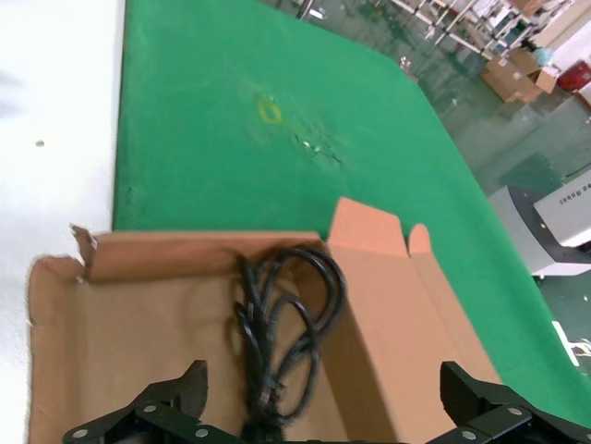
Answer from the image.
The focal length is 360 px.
Camera-to-surface at (504, 73) range? (in cm)
Answer:
Its depth is about 418.7 centimeters.
Camera-to-box floor @ (138, 342) range? (in cm)
Answer:
Its depth is about 24.3 centimeters.
Camera-to-surface at (18, 252) range? (in cm)
Answer:
Its depth is about 24.4 centimeters.
